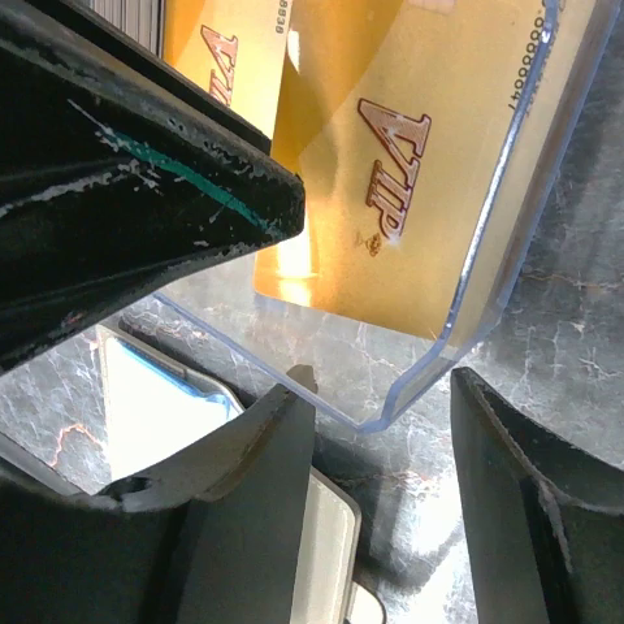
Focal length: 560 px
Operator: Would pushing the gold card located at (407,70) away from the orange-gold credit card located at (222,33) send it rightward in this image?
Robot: yes
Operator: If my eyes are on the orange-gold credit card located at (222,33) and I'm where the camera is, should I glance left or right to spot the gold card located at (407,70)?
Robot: right
